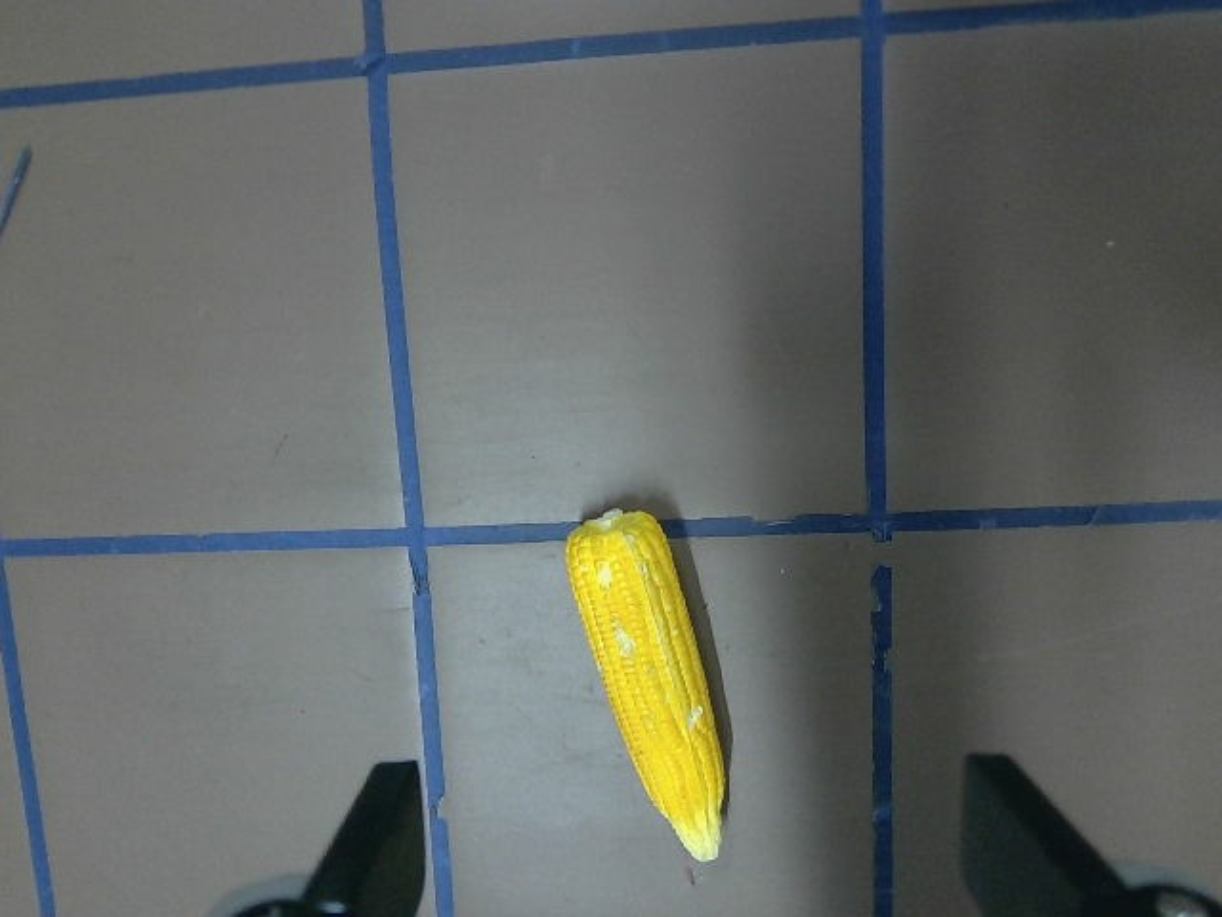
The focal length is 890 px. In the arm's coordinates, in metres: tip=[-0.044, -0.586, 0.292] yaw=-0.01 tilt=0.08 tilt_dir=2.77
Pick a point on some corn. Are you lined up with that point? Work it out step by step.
Corn: at (650, 679)
Going straight down, the gripper lands at: (690, 527)
Offset right in the picture: about -0.019 m
Offset up in the picture: about -0.064 m
Picture right, in the arm's axes = (cos(yaw), sin(yaw)) = (cos(-0.01), sin(-0.01)) = (1.000, -0.010)
Picture up, in the arm's axes = (-sin(yaw), cos(yaw)) = (0.010, 1.000)
Move = offset right * picture right + offset up * picture up = -0.019 * (1.000, -0.010) + (-0.064) * (0.010, 1.000) = (-0.020, -0.064) m
Goal = tip + move = (-0.044, -0.586) + (-0.020, -0.064) = (-0.064, -0.650) m
Distance to move = sqrt((-0.020)^2 + (-0.064)^2) = 0.067 m
Lined up (within 0.02 m)? 0.067 >= 0.02, so no
